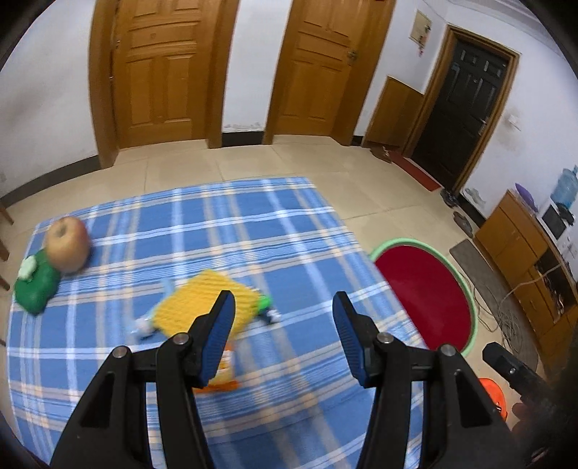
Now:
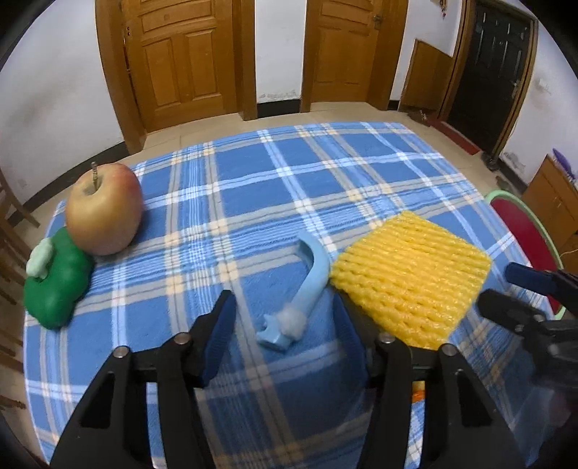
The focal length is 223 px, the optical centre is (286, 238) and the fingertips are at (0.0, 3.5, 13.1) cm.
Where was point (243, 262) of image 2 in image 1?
[136, 289]
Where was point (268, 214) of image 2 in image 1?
[156, 260]
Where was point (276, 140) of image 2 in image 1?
[183, 200]
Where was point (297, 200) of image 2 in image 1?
[176, 252]
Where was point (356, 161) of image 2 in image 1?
[234, 221]
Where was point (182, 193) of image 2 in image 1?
[114, 238]
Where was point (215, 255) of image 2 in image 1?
[123, 282]
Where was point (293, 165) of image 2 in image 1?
[185, 223]
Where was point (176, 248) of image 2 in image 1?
[105, 275]
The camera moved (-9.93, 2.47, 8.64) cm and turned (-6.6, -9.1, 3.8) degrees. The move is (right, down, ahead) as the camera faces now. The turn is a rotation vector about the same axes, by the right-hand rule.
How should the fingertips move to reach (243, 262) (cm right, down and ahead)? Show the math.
Match in image 1: (136, 289)
Lens distortion: too large to triangulate
Depth by eye ≈ 13.9 cm
Right of the camera = (x − centre x) × depth / focal length = (243 − 286) × 13.9 / 223 = -2.7 cm
Down from the camera = (y − centre y) × depth / focal length = (262 − 238) × 13.9 / 223 = 1.5 cm
Offset = (right, down, depth) − fingertips = (-2.7, 1.5, 13.9) − (0.0, 3.5, 13.1) = (-2.7, -2.0, 0.8) cm
Would closing now pinch that exact spot? maybe
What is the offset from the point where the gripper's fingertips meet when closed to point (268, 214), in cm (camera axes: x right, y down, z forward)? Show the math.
Match in image 1: (156, 260)
Lens distortion: too large to triangulate
Depth by eye ≈ 16.4 cm
Right of the camera = (x − centre x) × depth / focal length = (268 − 286) × 16.4 / 223 = -1.3 cm
Down from the camera = (y − centre y) × depth / focal length = (214 − 238) × 16.4 / 223 = -1.8 cm
Offset = (right, down, depth) − fingertips = (-1.3, -1.8, 16.4) − (0.0, 3.5, 13.1) = (-1.3, -5.3, 3.3) cm
Would closing now pinch that exact spot? no
